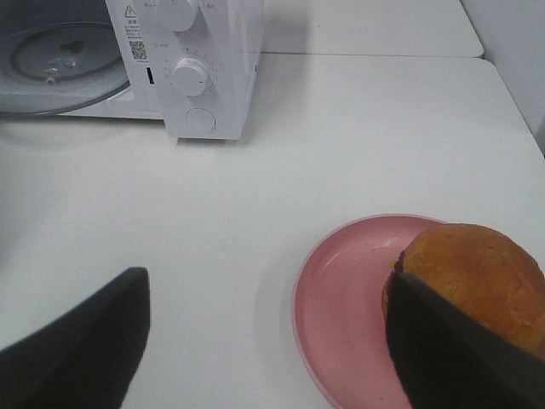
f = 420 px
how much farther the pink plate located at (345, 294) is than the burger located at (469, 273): 0.116 m
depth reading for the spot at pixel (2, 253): 0.436 m
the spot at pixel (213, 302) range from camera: 0.386 m
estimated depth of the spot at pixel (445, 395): 0.090 m
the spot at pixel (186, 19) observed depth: 0.404 m
